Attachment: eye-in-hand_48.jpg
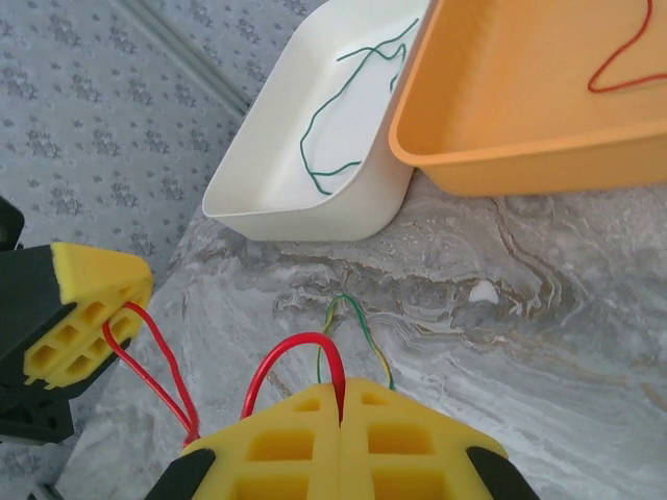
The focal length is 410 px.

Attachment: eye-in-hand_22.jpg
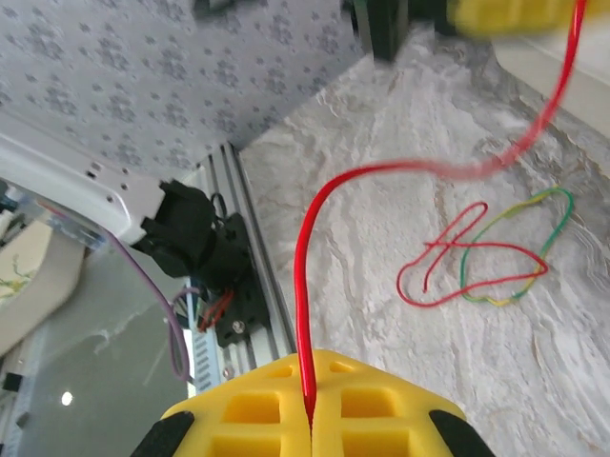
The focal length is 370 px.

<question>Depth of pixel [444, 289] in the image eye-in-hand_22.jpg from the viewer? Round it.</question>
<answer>Estimated at 33 cm.</answer>
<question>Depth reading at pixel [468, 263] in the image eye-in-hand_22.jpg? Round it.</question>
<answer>Depth: 33 cm.</answer>
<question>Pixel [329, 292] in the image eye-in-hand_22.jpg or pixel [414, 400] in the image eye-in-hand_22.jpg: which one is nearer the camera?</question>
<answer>Pixel [414, 400] in the image eye-in-hand_22.jpg is closer to the camera.</answer>
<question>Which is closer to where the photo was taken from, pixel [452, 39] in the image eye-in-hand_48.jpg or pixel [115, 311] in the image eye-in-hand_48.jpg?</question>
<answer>That's pixel [115, 311] in the image eye-in-hand_48.jpg.</answer>
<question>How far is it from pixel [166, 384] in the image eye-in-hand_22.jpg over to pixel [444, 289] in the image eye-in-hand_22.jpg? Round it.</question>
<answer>It's about 35 cm.</answer>
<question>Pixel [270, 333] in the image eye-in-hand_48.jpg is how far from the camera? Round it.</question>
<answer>That's 41 cm.</answer>
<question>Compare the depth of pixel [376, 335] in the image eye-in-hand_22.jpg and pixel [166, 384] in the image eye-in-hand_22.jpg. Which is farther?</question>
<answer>Pixel [166, 384] in the image eye-in-hand_22.jpg is the more distant one.</answer>
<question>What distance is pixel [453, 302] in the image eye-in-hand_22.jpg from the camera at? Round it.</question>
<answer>Maybe 32 cm.</answer>
